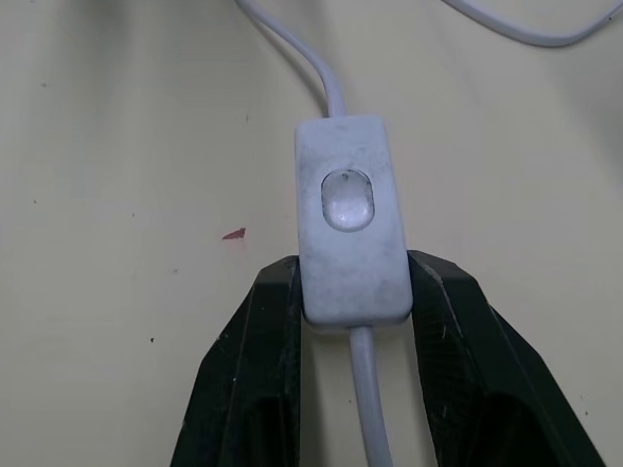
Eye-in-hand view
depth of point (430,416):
0.08 meters
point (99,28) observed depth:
0.16 meters
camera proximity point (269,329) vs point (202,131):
point (269,329)
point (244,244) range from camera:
0.12 meters
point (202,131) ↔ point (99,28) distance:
0.07 meters
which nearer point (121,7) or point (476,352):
point (476,352)
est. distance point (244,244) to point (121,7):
0.12 meters
